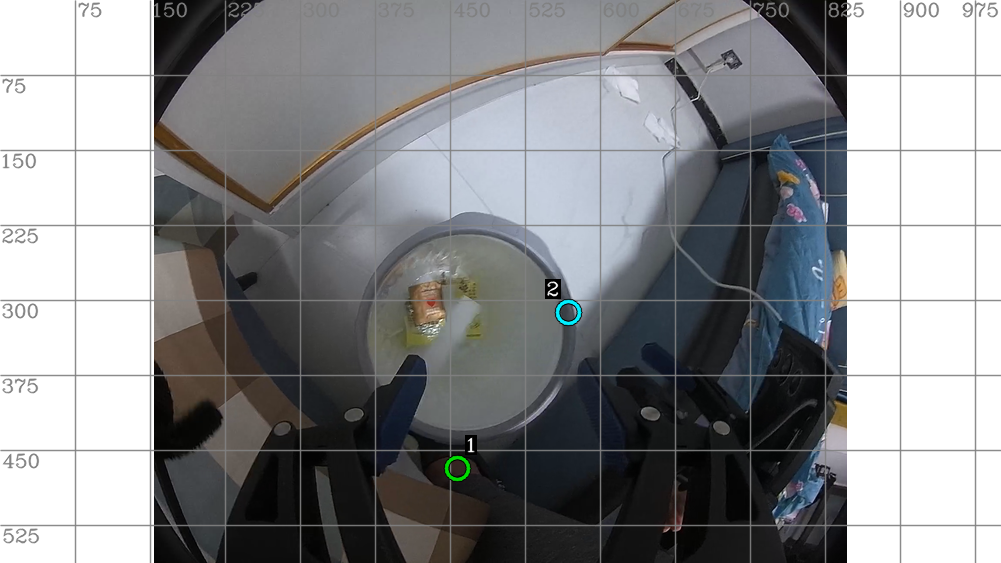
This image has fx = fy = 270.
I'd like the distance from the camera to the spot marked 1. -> 28.9 cm.
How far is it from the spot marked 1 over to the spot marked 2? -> 24.2 cm.
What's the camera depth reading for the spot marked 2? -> 26.0 cm.
